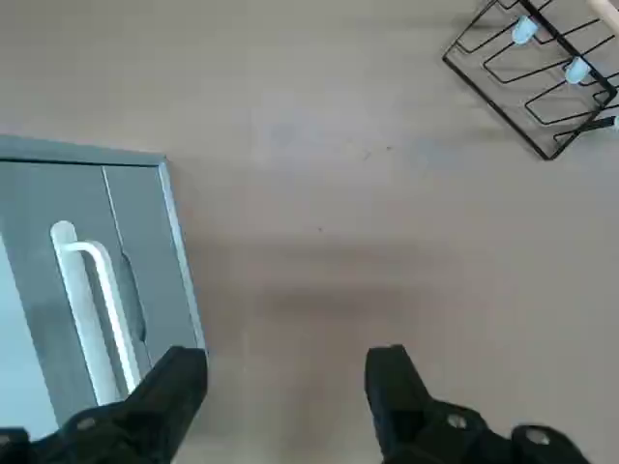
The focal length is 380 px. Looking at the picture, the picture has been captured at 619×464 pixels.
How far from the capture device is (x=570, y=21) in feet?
1.74

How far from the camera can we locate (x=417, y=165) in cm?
57.0

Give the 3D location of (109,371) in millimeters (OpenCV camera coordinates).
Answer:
(-193, 129, 353)

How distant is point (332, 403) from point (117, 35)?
669 mm

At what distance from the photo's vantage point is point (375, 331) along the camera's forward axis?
61.3 centimetres

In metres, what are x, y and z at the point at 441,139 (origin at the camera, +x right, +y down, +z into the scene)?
(0.195, -0.146, 0.563)

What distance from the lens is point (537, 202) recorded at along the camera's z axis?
57.7 cm

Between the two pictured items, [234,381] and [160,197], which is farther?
[234,381]

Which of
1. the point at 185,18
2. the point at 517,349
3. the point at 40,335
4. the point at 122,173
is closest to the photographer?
the point at 40,335

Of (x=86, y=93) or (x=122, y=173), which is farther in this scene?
(x=86, y=93)

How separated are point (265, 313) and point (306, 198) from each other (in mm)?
199

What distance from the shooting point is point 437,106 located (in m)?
0.56

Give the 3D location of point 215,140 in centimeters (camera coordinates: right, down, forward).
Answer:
(-14.8, -14.5, 56.7)

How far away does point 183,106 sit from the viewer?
1.834 ft

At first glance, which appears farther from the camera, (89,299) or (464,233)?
(464,233)

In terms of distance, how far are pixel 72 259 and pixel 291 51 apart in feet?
1.33

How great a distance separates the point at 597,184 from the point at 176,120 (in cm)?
65.1

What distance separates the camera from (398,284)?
60.0 cm

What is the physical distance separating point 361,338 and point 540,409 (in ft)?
1.10

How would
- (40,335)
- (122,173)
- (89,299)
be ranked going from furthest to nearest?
(122,173)
(89,299)
(40,335)

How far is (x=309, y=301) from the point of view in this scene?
60.6 cm

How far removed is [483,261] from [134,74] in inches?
23.85

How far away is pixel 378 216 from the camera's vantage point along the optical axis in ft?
1.91
